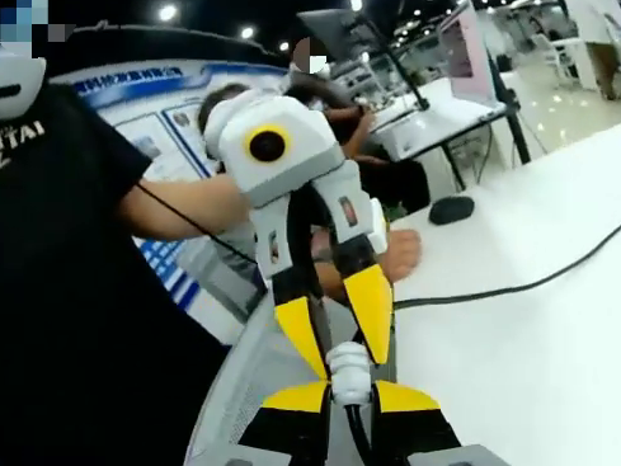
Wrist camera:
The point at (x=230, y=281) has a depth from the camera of 888 mm.
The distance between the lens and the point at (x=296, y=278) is 154 mm.
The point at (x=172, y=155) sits 1814 mm from the camera.
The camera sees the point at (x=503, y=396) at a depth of 181 mm.
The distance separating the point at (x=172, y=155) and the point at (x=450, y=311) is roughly 2081 mm.
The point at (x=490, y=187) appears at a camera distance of 476 mm.
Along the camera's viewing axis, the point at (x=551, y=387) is 147 mm out.
